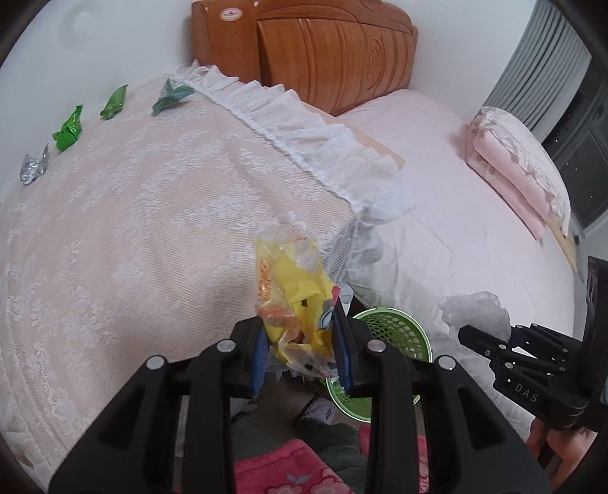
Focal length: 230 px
> How much distance separates the camera from the surface at x=192, y=160 in cm? Round it.
~25 cm
> How much farther than the surface at x=140, y=97 is the surface at x=309, y=441 from the camera in cm? Round it.
~27 cm
> Which is the far one, the surface at x=153, y=182 or the surface at x=158, y=350?
the surface at x=153, y=182
> The surface at x=195, y=281 is it farther from camera than the surface at x=452, y=176?
no
> Give the 3D distance separating the surface at x=153, y=182 and the surface at x=140, y=97. Measure in cm. Round it.
~31 cm
> In three-dimensional space, how far apart are the surface at x=195, y=281 and the surface at x=309, y=441 in cm? Round it.
~78 cm
> Distance from the surface at x=452, y=176 to the surface at x=192, y=160 in cm? Round it.
~99 cm
